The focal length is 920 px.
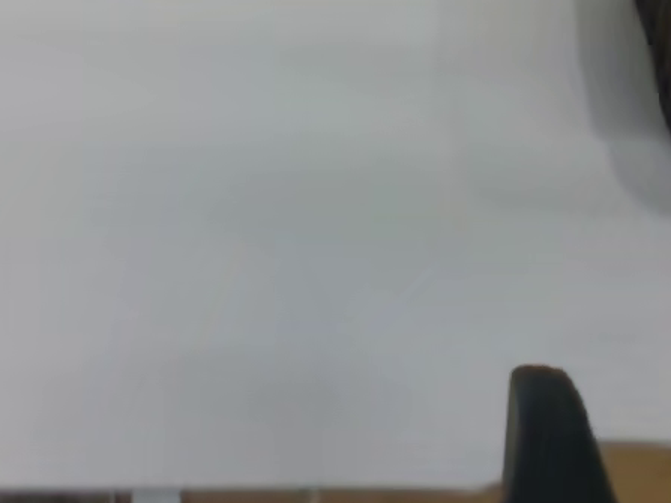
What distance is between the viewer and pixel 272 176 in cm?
52.8

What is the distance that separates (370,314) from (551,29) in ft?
0.721

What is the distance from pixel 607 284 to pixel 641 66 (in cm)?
14.7

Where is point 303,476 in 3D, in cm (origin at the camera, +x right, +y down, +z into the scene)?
(-1.6, 11.4, 47.2)

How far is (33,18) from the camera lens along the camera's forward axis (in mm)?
556

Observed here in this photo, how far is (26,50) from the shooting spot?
0.549 m

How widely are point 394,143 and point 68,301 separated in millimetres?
201

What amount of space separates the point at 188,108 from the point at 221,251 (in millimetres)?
91

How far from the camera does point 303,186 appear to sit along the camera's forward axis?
1.727 ft

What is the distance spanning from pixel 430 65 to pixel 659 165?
15.0 centimetres

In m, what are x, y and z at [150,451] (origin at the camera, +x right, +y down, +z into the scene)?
(-0.093, 0.101, 0.474)

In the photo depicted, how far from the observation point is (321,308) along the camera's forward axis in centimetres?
50.3

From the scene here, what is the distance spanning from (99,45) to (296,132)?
0.421ft

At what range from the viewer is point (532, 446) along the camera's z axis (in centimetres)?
10.3

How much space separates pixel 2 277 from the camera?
1.649ft

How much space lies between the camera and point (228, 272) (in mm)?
508

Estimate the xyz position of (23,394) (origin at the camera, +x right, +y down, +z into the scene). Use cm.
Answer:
(-15.8, 7.2, 48.2)

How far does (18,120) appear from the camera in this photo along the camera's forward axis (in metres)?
0.534
